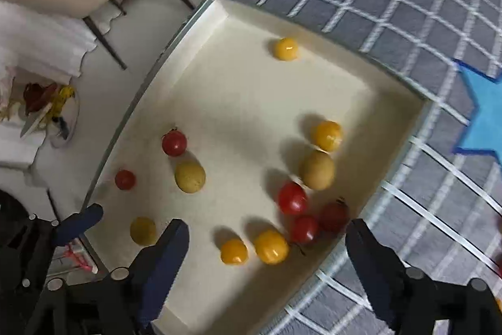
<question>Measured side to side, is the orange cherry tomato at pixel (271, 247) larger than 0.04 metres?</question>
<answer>No.</answer>
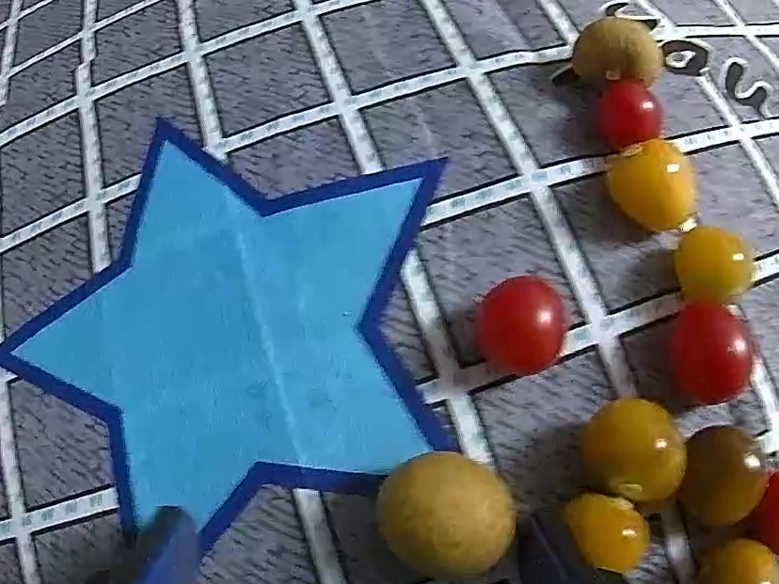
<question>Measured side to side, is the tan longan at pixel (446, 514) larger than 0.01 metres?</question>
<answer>Yes.</answer>
